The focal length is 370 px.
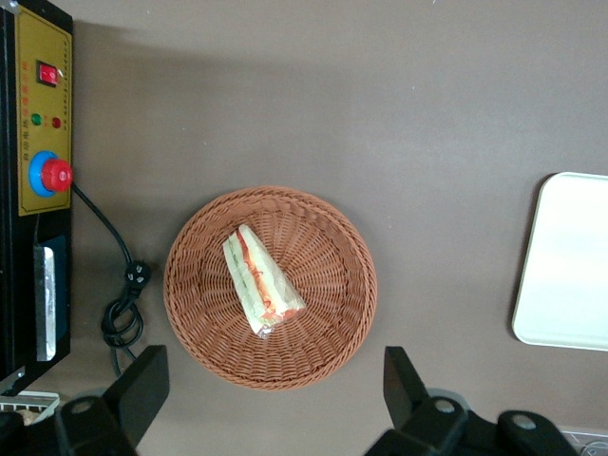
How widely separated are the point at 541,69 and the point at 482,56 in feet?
0.281

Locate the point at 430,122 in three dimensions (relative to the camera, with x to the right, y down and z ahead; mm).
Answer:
(178, -159, 526)

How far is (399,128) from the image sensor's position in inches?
20.76

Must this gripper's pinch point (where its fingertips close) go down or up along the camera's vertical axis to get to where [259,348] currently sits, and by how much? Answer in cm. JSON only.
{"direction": "down", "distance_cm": 12.5}

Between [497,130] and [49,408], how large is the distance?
0.806m

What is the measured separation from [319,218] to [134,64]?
0.337 meters

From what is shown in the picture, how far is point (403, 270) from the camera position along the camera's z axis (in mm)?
561

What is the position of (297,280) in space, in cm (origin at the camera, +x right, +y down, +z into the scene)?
(-1.3, 7.1, 54.8)

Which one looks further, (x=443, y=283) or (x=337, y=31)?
(x=443, y=283)

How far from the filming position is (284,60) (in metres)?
0.513

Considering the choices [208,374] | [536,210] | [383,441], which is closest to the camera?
[383,441]

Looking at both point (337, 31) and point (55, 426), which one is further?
point (337, 31)

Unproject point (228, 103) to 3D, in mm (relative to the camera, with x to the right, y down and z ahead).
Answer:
(-111, -184, 522)

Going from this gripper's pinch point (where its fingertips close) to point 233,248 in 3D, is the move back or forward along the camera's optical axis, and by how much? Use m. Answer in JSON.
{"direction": "forward", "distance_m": 0.352}

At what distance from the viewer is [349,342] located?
0.529m

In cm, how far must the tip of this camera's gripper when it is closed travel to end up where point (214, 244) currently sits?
40.1

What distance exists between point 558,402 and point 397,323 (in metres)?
0.300

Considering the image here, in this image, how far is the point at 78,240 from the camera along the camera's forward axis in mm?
554

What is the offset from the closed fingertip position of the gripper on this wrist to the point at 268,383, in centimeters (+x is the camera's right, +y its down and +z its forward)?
(-4.4, 16.7, 37.2)

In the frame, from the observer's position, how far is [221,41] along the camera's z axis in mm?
508

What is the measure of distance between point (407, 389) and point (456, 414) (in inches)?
0.68

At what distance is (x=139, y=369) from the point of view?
12.6 centimetres

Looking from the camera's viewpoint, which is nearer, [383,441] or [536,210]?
[383,441]

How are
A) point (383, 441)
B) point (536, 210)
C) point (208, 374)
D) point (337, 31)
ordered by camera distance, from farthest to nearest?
point (208, 374)
point (536, 210)
point (337, 31)
point (383, 441)

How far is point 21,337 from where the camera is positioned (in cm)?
46.6

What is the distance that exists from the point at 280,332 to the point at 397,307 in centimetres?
18.5

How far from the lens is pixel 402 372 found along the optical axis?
12.3cm
